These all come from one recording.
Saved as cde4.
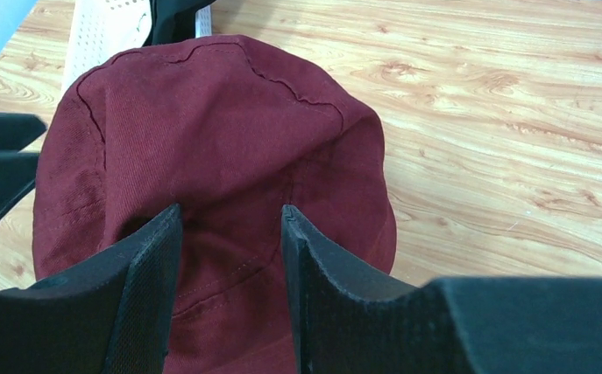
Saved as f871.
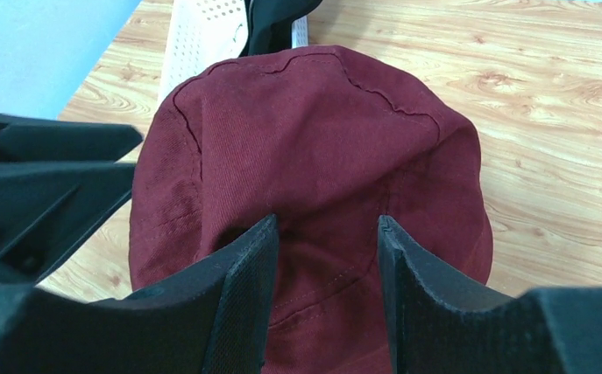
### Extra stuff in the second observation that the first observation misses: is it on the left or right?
left

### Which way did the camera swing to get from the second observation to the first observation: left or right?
right

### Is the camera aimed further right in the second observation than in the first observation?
no

